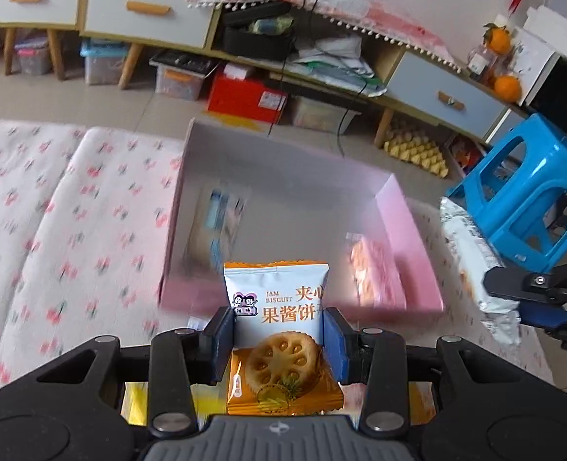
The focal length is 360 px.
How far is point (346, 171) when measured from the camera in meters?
0.42

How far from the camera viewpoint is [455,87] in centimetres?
100.8

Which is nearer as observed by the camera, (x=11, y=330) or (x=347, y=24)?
(x=11, y=330)

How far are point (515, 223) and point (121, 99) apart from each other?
4.037ft

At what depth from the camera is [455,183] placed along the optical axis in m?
1.28

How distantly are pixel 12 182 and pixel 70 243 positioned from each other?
10.3cm

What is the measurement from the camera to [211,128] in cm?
35.9

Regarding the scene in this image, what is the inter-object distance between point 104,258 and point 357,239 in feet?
0.81

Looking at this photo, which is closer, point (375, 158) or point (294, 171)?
point (294, 171)

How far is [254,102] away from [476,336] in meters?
0.89

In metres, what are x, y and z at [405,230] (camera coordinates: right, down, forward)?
(0.136, 0.000, 0.388)

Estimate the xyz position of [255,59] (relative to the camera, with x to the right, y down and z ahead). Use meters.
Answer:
(-0.077, -0.476, 0.924)

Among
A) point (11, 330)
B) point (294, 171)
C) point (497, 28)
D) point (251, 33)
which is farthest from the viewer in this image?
point (497, 28)

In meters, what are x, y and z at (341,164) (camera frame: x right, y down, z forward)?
(0.067, -0.077, 0.415)

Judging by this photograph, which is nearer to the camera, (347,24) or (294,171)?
(294,171)

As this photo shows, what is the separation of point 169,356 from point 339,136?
117.6 centimetres

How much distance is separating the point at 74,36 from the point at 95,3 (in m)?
0.18

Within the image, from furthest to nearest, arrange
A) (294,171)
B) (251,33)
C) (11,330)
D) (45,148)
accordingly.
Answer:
(251,33), (294,171), (45,148), (11,330)

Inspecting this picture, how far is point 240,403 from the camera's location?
0.12 meters

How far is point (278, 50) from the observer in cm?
91.2

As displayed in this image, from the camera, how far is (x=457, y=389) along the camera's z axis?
0.221 ft

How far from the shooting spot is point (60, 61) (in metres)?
0.88

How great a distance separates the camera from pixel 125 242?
0.28 m
